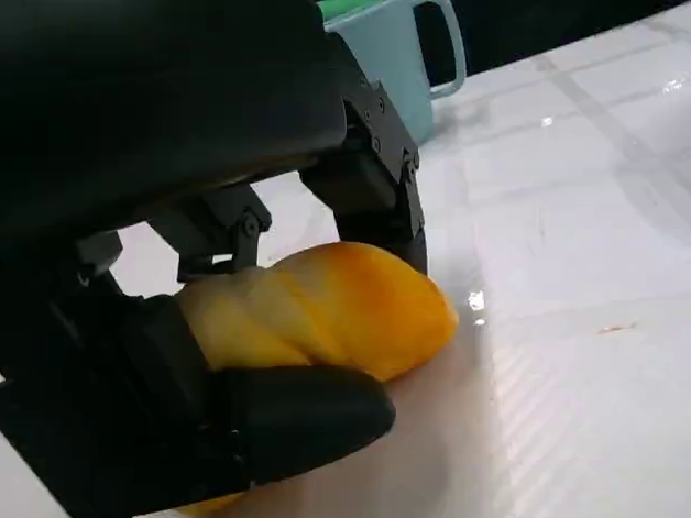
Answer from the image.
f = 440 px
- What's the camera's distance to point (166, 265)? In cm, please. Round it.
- About 31 cm
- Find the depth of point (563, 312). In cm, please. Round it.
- About 14 cm
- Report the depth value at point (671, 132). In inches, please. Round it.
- About 8 in
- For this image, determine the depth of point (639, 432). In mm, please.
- About 103 mm
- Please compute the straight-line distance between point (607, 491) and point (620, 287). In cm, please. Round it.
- About 7 cm
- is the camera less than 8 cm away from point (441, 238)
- No
